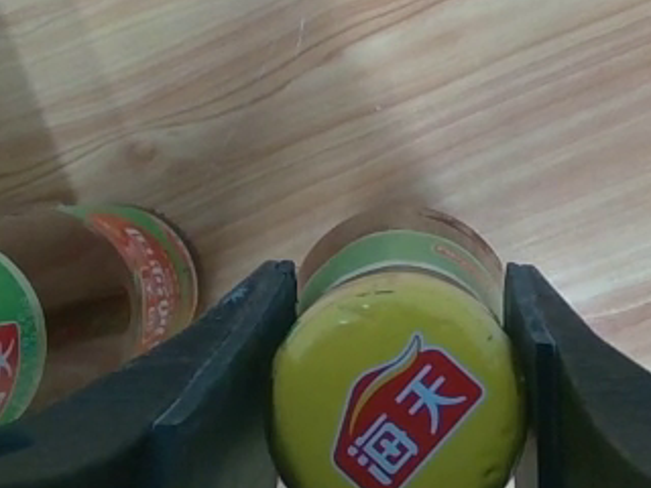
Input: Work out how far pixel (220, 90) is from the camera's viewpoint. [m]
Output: around 0.298 meters
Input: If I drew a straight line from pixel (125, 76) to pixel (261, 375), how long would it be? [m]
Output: around 0.210 meters
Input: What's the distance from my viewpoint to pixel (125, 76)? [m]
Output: around 0.300 meters
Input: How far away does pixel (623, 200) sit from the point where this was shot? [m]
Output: around 0.289 meters
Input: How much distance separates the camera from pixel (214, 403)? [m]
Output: around 0.093 meters
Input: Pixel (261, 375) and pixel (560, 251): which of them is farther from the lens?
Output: pixel (560, 251)
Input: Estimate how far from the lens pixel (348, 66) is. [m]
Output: around 0.294 meters
